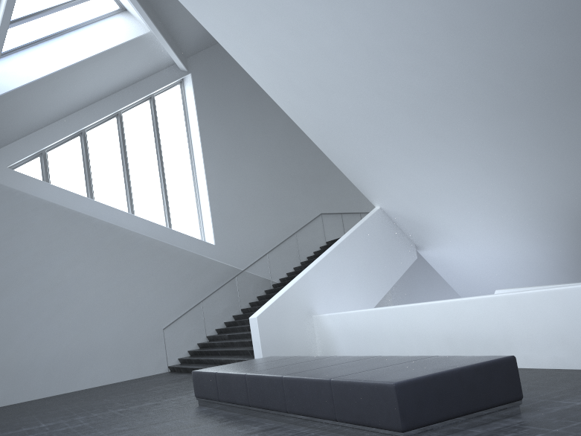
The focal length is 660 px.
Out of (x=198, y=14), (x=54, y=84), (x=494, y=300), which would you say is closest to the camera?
(x=494, y=300)

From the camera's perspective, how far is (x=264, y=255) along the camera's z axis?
22.8 metres

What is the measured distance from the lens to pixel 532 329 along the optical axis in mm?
9256

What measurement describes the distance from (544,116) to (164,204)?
44.5ft

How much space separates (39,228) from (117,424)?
922cm

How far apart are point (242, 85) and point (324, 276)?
10460 millimetres

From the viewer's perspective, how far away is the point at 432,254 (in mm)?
19400

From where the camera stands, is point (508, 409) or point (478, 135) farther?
point (478, 135)

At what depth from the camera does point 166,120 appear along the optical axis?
21960 millimetres

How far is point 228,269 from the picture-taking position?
2168 centimetres

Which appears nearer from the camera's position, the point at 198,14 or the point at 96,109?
the point at 198,14

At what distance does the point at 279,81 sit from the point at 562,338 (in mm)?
8458

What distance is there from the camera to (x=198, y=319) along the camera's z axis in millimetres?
20514

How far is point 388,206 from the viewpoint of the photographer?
58.6ft

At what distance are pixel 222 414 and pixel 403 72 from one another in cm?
642

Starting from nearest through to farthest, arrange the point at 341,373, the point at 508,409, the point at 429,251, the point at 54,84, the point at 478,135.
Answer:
the point at 508,409 → the point at 341,373 → the point at 478,135 → the point at 54,84 → the point at 429,251

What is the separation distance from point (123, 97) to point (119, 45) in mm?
2174

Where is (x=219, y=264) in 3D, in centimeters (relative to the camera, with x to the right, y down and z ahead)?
(-231, 152, 2148)

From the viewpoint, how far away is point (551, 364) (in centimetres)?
900

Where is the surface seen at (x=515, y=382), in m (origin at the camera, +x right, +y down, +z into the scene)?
(2.20, 1.61, 6.45)

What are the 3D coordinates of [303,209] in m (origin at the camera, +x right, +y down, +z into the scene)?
(0.50, -0.32, 24.60)

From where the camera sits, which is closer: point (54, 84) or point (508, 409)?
point (508, 409)

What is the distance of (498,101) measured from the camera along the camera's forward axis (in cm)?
1059
